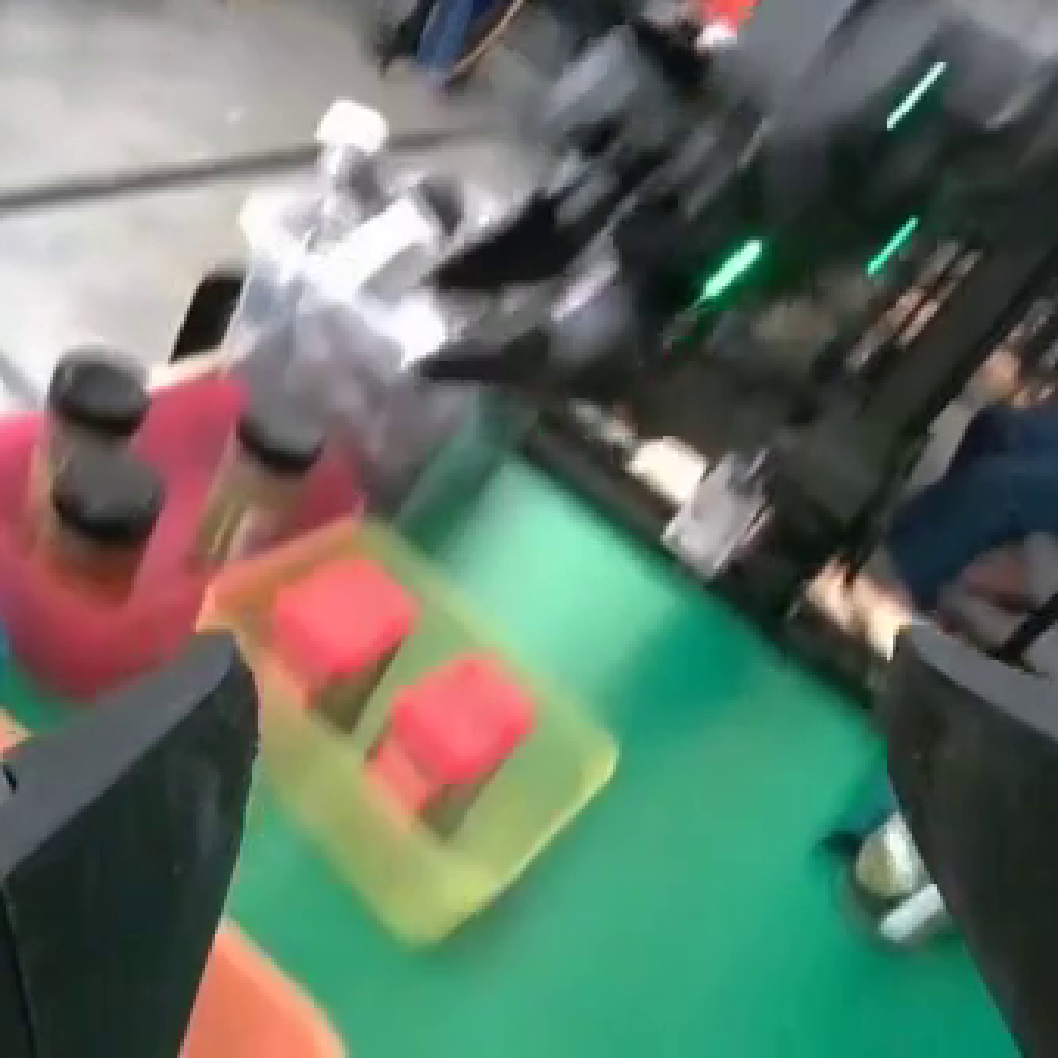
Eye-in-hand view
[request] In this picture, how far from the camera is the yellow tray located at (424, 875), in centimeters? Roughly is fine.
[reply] About 43 cm
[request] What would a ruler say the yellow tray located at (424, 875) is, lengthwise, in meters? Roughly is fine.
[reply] About 0.21 m
